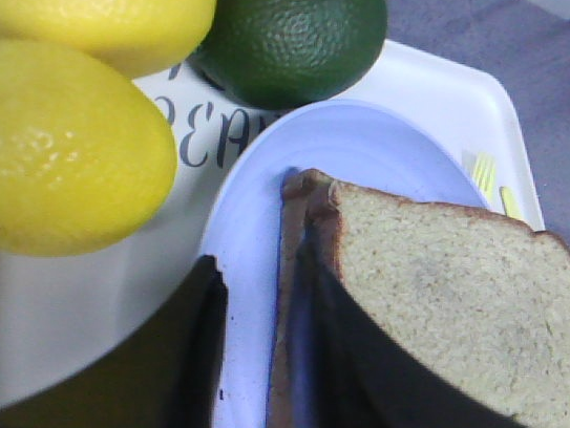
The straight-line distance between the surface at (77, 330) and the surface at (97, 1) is 0.106m.
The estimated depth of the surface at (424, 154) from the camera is 0.287m.
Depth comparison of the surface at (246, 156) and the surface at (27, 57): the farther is the surface at (246, 156).
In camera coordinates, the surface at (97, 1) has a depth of 0.141m.
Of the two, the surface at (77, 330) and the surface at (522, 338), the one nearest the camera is the surface at (77, 330).
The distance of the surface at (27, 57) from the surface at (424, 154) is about 0.216m.
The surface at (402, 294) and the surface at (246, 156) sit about 0.080m from each other.
